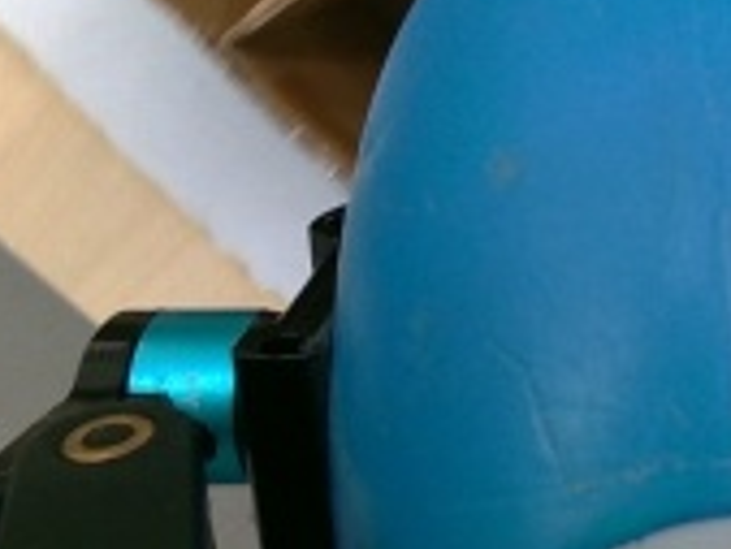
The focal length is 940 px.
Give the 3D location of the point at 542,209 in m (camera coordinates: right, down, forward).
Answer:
(0.013, -0.005, 0.069)

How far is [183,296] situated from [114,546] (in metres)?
0.407

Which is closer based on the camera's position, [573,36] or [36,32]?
[573,36]

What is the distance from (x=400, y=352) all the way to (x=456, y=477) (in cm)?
1.1

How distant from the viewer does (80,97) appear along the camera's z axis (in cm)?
44.7

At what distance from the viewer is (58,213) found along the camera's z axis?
1.549 feet

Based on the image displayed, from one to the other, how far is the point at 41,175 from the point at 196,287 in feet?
0.278

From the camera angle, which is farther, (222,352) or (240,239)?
(240,239)

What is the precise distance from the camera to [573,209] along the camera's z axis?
0.223 ft

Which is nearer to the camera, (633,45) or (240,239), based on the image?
(633,45)

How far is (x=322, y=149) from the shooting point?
25.3 centimetres

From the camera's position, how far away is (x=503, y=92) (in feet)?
0.243

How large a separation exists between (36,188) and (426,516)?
1.419 ft

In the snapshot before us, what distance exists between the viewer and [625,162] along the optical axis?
2.66 inches

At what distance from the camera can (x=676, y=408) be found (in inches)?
2.42

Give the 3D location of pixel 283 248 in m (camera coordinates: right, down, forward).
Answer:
(-0.035, -0.012, 0.445)

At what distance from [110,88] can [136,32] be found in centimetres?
2.8

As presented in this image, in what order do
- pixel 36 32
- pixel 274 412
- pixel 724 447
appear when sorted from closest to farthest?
1. pixel 724 447
2. pixel 274 412
3. pixel 36 32

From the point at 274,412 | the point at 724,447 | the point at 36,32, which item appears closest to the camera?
the point at 724,447

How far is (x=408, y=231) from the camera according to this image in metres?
0.075

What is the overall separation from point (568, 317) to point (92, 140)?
1.365 feet

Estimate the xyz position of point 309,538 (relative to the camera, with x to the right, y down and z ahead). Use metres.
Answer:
(-0.005, 0.023, 0.088)

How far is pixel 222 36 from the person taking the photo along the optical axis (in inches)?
9.79
